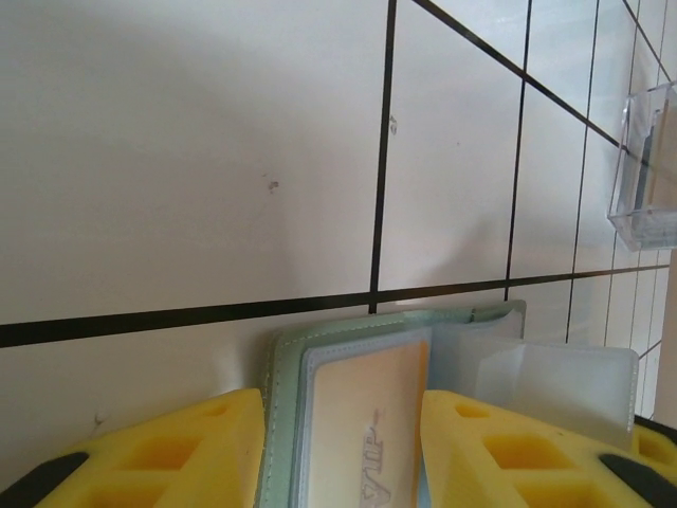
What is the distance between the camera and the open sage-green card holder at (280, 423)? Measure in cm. About 10.5cm.
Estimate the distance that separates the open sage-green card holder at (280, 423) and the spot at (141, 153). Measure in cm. About 7.1cm.
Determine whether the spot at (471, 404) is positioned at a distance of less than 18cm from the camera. Yes.
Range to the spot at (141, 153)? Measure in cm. About 8.3cm.
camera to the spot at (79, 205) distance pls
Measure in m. About 0.076m.
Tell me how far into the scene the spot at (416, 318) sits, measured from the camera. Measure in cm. About 14.7cm.
